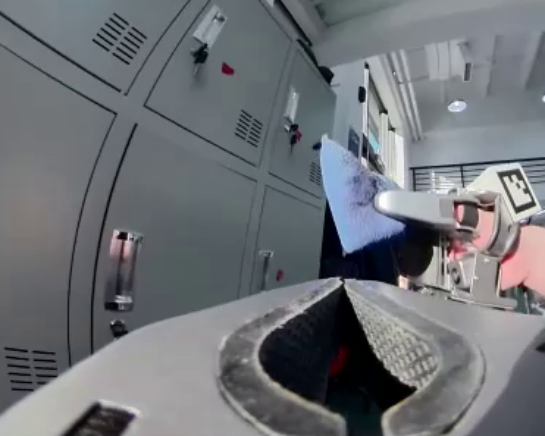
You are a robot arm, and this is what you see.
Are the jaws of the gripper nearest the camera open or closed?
Its fingertips look closed, meeting at the far end with a hollow between them.
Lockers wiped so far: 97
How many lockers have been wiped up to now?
97 lockers
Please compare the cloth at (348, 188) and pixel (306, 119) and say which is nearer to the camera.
the cloth at (348, 188)
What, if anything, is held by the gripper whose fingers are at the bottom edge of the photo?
Nothing that can be seen
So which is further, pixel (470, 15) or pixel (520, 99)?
pixel (520, 99)
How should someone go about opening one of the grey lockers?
Turn the key gently if it's locked, then pull the door by its handle without forcing it.
